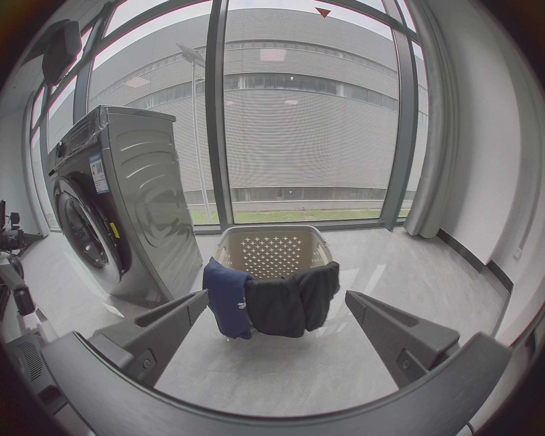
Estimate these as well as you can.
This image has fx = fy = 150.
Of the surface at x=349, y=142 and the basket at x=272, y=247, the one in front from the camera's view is the basket at x=272, y=247.
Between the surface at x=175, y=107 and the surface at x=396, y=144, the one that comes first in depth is the surface at x=175, y=107.
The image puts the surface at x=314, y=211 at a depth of 1.23 m.
